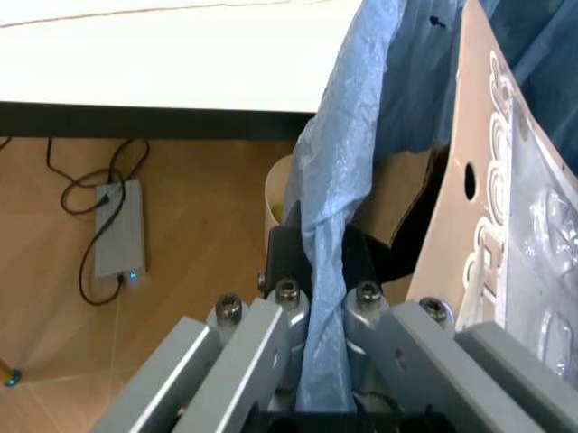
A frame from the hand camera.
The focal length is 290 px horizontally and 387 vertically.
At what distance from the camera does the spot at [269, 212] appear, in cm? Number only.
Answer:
82.3
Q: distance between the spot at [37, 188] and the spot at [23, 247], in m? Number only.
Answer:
0.161
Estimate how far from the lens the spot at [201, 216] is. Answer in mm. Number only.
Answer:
1017
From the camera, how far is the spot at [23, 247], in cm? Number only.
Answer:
86.7
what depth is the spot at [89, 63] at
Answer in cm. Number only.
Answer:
19.4
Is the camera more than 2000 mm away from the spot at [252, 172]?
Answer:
no
